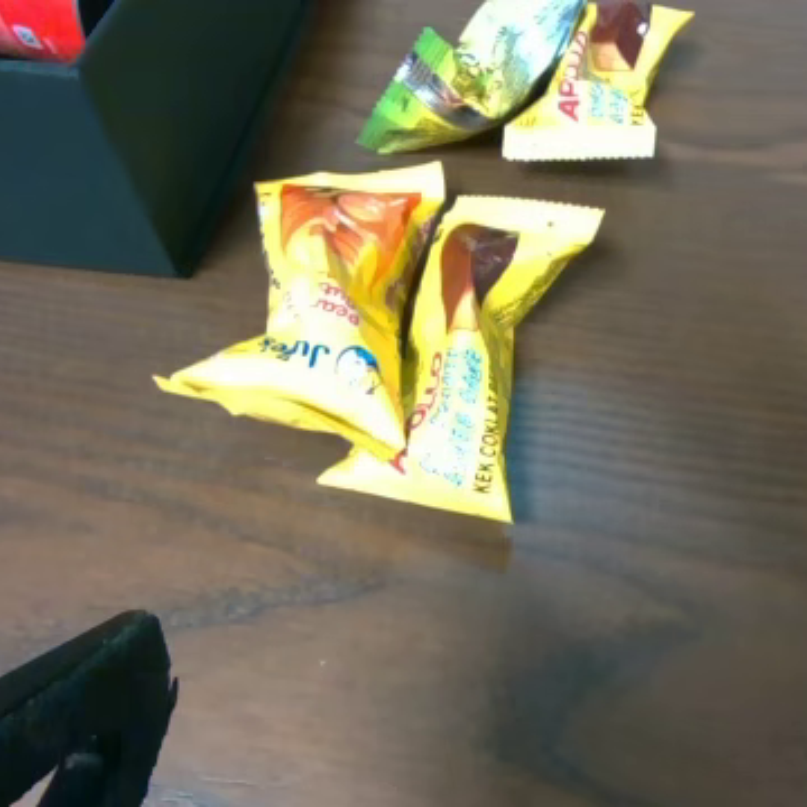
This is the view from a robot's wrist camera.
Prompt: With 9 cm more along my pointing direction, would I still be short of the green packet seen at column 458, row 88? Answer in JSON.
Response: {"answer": true}

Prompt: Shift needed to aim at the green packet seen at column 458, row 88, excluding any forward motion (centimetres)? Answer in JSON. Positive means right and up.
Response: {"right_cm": -1.9, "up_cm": 6.5}

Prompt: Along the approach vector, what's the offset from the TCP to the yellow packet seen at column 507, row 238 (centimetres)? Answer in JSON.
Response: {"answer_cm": 15.0}

